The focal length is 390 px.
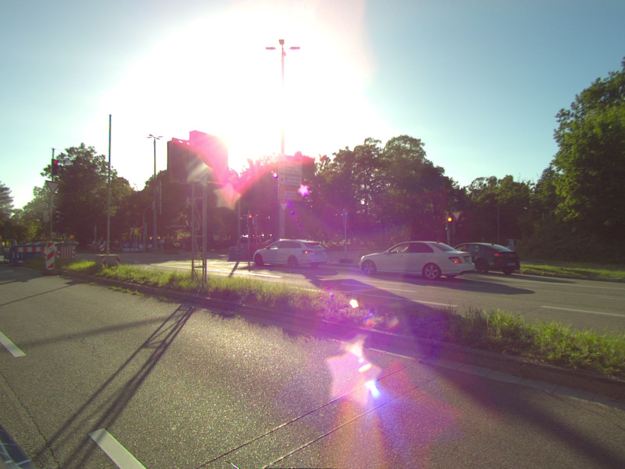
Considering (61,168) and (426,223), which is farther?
(426,223)

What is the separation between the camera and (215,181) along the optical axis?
9813 millimetres

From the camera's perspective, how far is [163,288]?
1004 cm

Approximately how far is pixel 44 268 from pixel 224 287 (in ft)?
44.7

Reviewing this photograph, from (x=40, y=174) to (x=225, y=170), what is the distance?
2723 inches

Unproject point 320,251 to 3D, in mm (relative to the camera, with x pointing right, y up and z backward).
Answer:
(406, -827, -19542)

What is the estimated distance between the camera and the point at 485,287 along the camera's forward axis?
12346mm

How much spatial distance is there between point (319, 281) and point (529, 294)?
612 cm

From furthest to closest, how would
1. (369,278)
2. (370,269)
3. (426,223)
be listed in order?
(426,223) > (370,269) > (369,278)

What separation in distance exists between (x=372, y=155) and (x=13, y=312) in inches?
2623

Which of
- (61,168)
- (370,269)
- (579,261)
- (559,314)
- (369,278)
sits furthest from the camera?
(61,168)

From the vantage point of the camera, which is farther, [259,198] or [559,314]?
[259,198]

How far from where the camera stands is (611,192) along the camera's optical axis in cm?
2423

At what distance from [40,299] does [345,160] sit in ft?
210

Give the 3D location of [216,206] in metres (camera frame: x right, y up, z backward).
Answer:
(-15.94, 4.45, -63.93)

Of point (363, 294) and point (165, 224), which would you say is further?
point (165, 224)

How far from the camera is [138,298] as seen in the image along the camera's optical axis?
9754 millimetres

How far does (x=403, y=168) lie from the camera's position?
7965cm

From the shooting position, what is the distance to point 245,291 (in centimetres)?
823

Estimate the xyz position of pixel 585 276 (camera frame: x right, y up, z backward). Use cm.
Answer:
(1175, -177, -1715)

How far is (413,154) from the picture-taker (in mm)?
76129

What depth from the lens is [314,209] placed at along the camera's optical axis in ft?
231

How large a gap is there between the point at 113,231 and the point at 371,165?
4408 cm
